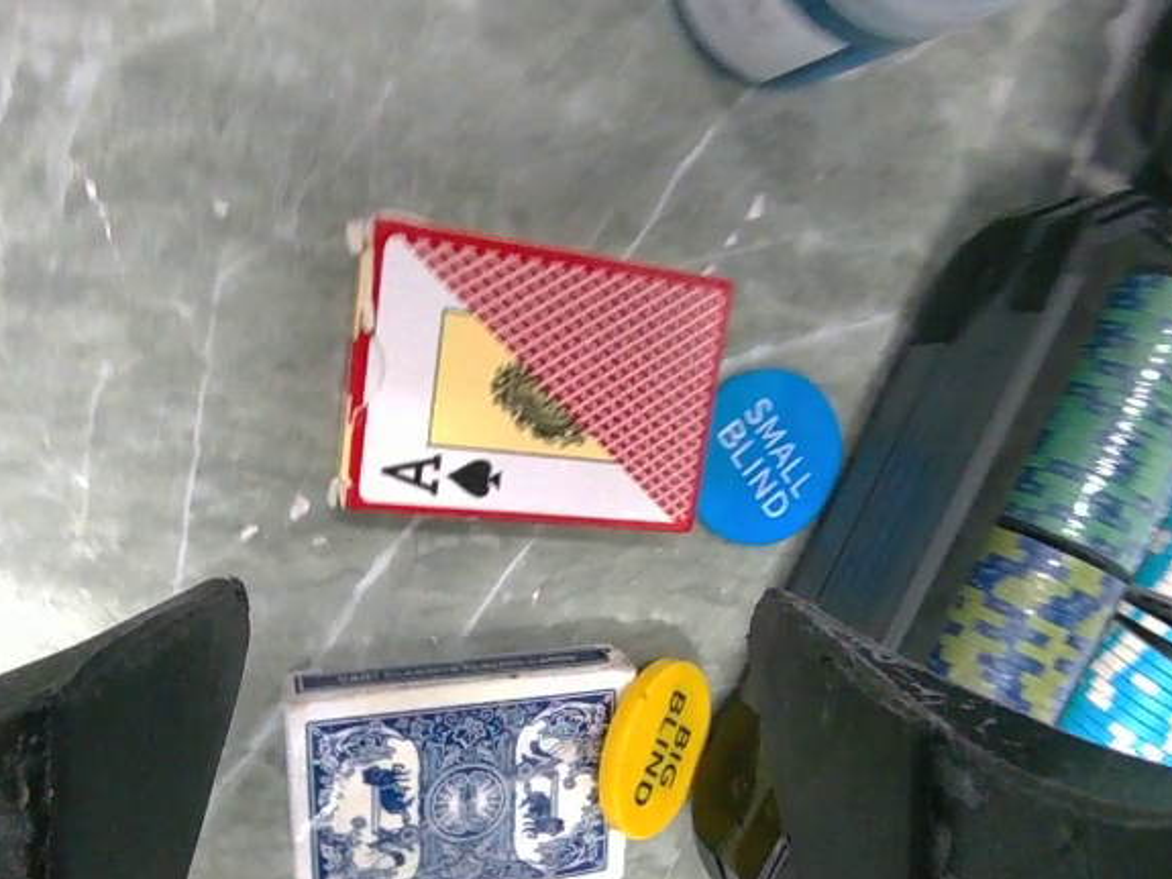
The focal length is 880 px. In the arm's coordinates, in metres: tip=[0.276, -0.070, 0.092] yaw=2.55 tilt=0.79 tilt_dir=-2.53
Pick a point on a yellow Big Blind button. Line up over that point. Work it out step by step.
Yellow Big Blind button: pixel (655, 739)
Where the gripper would land: (401, 513)
Error right in the image ≈ 0.063 m
Error up in the image ≈ -0.061 m
Image right, in the arm's axes = (cos(yaw), sin(yaw)) = (cos(2.55), sin(2.55)) = (-0.830, 0.558)
Image up, in the arm's axes = (-sin(yaw), cos(yaw)) = (-0.558, -0.830)
Move = error right × image right + error up × image up = 0.063 × (-0.830, 0.558) + (-0.061) × (-0.558, -0.830) = (-0.018, 0.086) m
New position = tip + move = (0.276, -0.070) + (-0.018, 0.086) = (0.258, 0.016) m
Distance to move = √((-0.018)² + 0.086²) = 0.088 m
Lined up before moving (within 0.02 m)? 0.088 ≥ 0.02, so no
